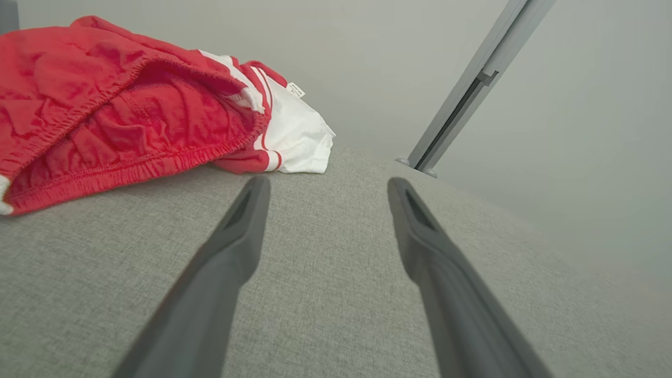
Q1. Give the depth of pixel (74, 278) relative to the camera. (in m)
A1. 0.179m.

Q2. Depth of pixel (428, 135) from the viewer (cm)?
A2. 73.9cm.

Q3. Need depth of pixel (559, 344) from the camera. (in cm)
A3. 28.6cm.

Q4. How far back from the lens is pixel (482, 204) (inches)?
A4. 17.8in.

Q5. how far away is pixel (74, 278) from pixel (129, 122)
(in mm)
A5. 110mm.

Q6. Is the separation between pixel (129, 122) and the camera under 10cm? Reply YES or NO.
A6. NO.

